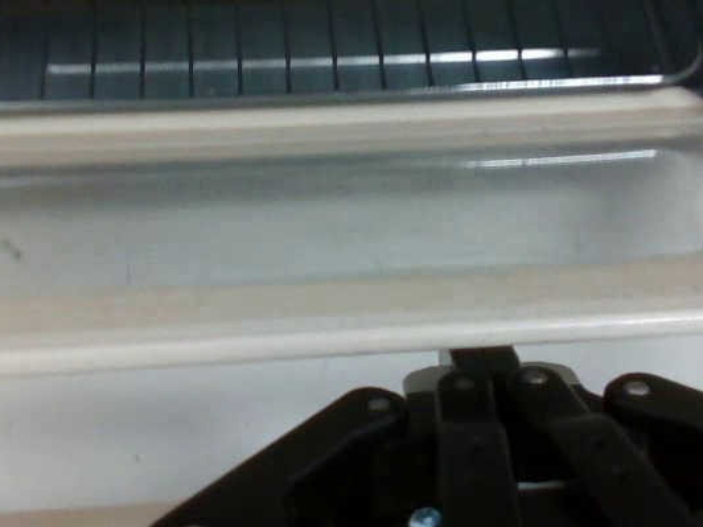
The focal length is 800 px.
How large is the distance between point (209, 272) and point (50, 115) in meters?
0.108

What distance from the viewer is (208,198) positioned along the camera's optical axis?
1.176 feet

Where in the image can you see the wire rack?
(323,40)

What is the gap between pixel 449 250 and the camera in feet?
1.146

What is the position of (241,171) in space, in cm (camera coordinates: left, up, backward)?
(5.1, 4.2, -36.5)

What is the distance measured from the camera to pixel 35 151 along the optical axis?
0.365 m

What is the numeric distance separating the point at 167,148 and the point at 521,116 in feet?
0.547

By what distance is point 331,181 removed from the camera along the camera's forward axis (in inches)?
14.36

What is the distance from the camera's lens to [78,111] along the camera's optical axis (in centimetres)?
36.9

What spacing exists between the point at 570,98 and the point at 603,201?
58 millimetres

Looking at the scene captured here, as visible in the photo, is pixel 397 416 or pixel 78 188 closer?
pixel 397 416

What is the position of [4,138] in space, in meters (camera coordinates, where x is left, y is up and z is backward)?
(0.157, 0.057, -0.363)

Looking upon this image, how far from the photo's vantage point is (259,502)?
0.379 ft

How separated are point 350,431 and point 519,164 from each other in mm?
261

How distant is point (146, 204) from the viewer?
0.356 metres

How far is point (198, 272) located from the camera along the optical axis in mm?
341

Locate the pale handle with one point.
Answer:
(190, 345)
